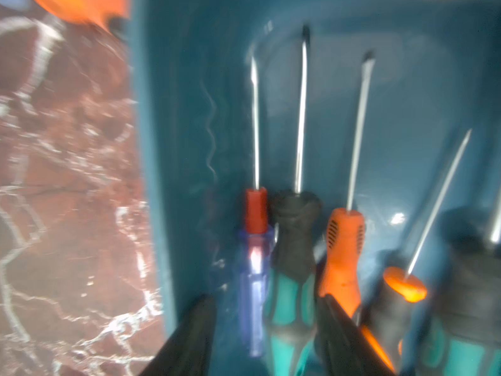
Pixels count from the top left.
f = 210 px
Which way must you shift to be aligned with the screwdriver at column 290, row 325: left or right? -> right
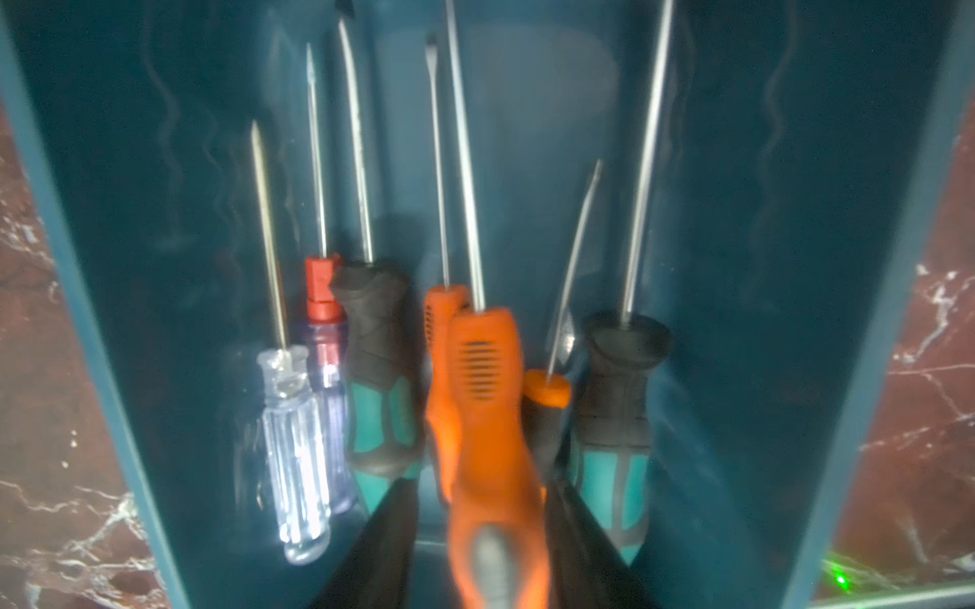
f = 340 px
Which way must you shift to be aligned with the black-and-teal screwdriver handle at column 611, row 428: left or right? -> right
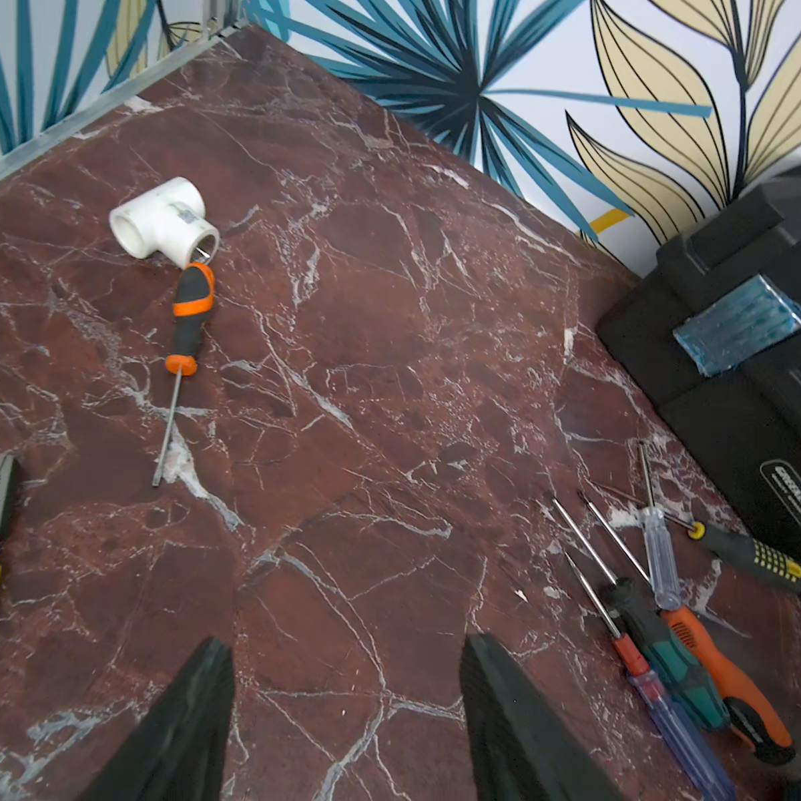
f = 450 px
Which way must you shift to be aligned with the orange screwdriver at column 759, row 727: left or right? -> right
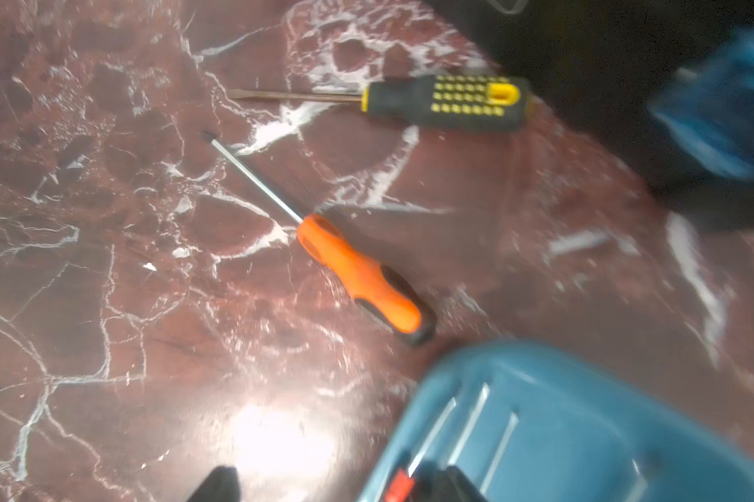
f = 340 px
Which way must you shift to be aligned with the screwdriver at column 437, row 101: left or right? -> right
